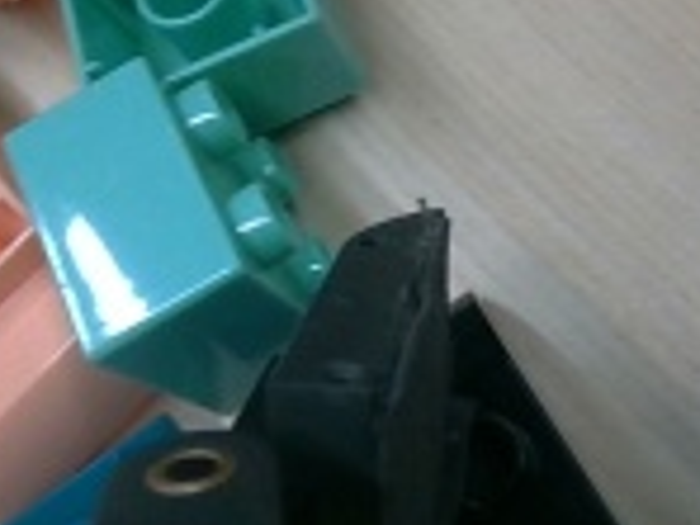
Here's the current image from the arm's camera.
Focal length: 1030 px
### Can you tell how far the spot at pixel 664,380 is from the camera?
4.9 inches

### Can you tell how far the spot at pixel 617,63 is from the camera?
5.5 inches

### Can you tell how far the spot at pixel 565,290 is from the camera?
5.2 inches

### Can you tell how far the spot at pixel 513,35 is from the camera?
5.7 inches

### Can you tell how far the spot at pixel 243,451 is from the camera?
2.8 inches

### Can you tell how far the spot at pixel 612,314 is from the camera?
5.0 inches

